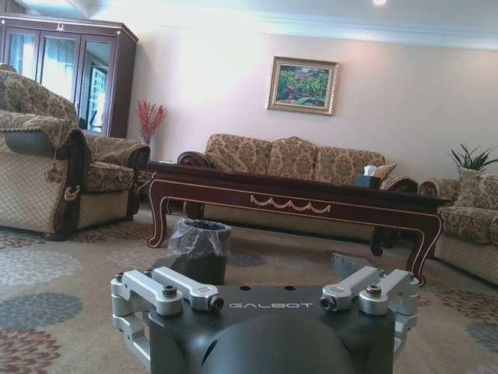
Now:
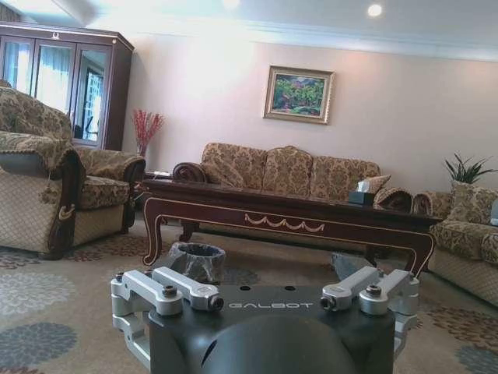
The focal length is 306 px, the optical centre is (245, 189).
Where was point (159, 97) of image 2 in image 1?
[164, 89]
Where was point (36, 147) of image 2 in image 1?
[42, 125]
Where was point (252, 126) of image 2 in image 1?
[256, 117]
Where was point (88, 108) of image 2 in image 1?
[92, 100]
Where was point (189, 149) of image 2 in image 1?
[193, 140]
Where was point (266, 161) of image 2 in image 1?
[270, 152]
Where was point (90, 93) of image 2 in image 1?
[94, 86]
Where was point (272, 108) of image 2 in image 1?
[276, 99]
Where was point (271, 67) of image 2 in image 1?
[275, 58]
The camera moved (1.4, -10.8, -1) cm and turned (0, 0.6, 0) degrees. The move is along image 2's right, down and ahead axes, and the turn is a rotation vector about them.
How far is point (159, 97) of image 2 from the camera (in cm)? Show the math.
Match in image 1: (164, 89)
Lens distortion: small
Corrected for the turn = (164, 89) rotated by (0, -0.6, 0) degrees = (161, 89)
Parallax in y = 89 − 97 = -8 px, too small to triangulate
Estimated depth ≈ 392.8 cm
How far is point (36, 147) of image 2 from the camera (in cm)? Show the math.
Match in image 1: (42, 125)
Lens distortion: small
Corrected for the turn = (42, 125) rotated by (0, -0.6, 0) degrees = (37, 125)
Parallax in y = 125 − 147 = -22 px
Pixels from centre = 125 − 189 = -64 px
Depth = (focal length × move down − pixels from centre × move ahead) ÷ parallax = (306 × (-10.8) − (-64) × (-1)) ÷ (-22) = (-3304.8 − 64) ÷ (-22) = -3368.8 ÷ (-22) = 153.1 cm
